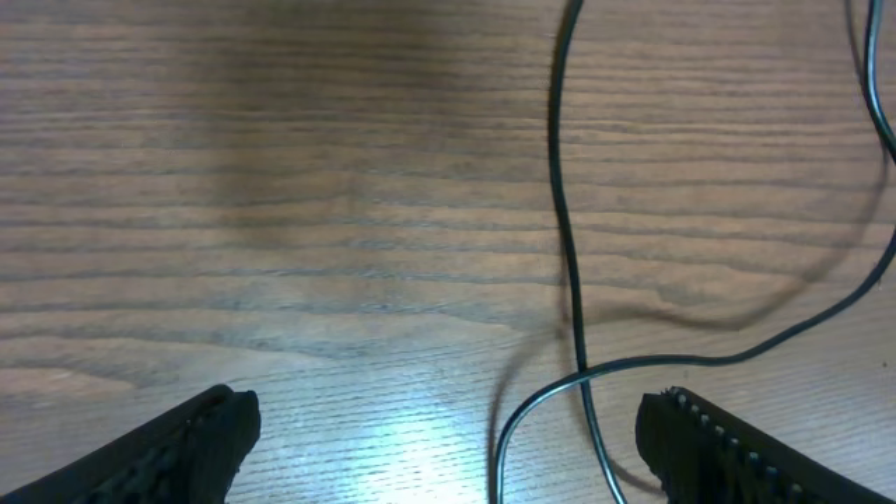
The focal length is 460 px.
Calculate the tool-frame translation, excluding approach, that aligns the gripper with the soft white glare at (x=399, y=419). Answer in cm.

It's 2.3 centimetres left and 8.5 centimetres down.

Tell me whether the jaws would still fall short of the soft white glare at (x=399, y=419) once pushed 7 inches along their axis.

nope

